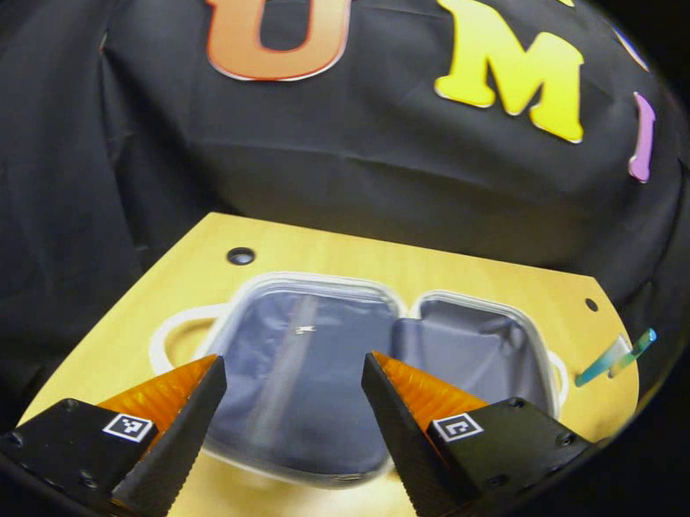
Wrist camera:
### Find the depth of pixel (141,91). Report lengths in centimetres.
36.3 cm

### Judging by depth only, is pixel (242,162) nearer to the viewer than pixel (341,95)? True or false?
false

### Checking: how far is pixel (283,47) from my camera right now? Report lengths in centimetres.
34.6 cm

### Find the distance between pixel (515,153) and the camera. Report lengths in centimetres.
43.5 cm

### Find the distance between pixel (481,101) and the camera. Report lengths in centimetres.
38.5 cm

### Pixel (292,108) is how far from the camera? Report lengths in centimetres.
41.9 cm

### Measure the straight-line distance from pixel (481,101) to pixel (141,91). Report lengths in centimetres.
66.9 cm

